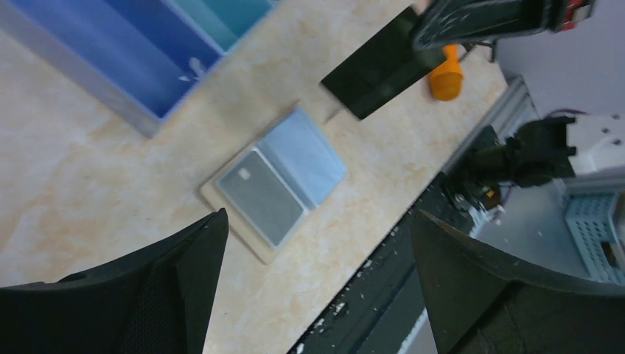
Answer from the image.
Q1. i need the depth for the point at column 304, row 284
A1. 13.6 inches.

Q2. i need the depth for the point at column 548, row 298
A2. 2.3 inches.

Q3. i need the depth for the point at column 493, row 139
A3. 23.3 inches.

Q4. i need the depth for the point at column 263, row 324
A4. 12.4 inches.

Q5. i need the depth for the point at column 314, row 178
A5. 14.2 inches.

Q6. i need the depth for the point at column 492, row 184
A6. 20.4 inches.

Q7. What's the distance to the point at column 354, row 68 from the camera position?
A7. 9.7 inches.

